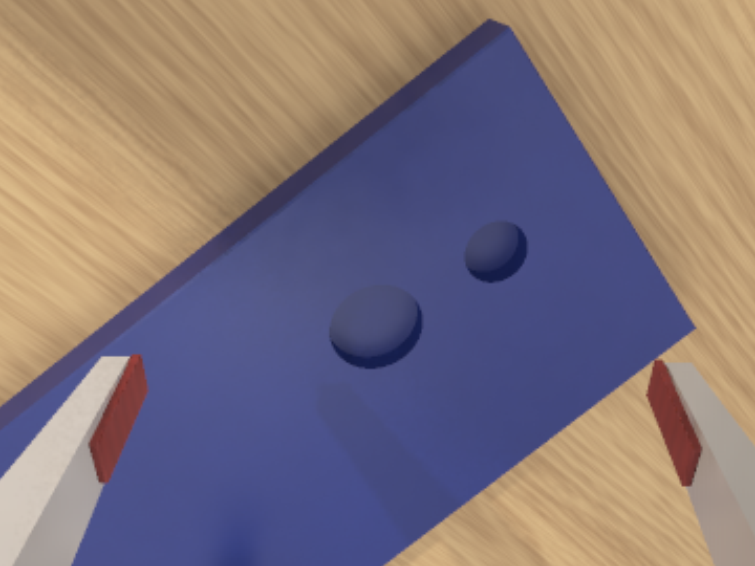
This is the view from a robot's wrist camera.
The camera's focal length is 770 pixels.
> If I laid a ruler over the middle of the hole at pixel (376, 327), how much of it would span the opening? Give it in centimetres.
2 cm
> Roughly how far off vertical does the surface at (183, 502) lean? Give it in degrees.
90 deg
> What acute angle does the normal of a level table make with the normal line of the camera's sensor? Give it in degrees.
29 deg
